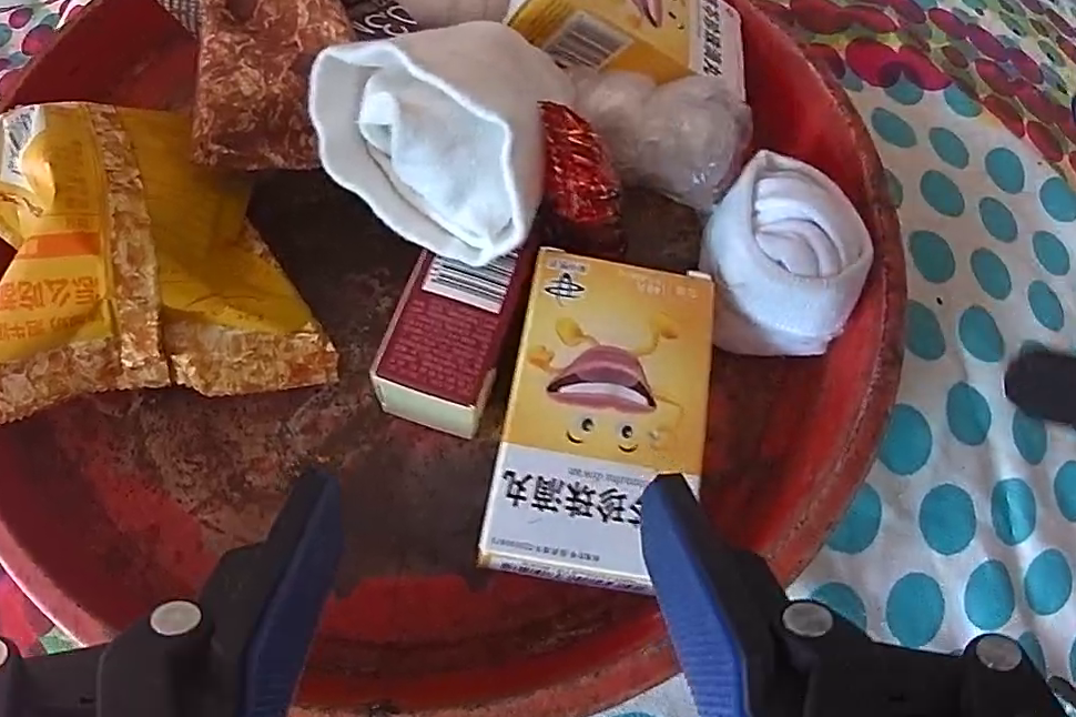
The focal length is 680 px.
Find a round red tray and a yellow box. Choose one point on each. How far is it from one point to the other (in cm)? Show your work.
Round red tray: pixel (110, 505), depth ≈ 17.7 cm
Yellow box: pixel (609, 395), depth ≈ 16.9 cm
Gap in the image plane ≈ 15.0 cm
Depth gap = 17.7 - 16.9 = 0.8 cm
Distance = sqrt(gap in the image plane^2 + depth gap^2) = sqrt(15.0^2 + 0.8^2) = 15.0 cm
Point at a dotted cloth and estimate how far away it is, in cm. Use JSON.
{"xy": [985, 519], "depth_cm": 18.0}
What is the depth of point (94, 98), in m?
0.247
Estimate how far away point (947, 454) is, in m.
0.191
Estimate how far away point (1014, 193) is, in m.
0.246
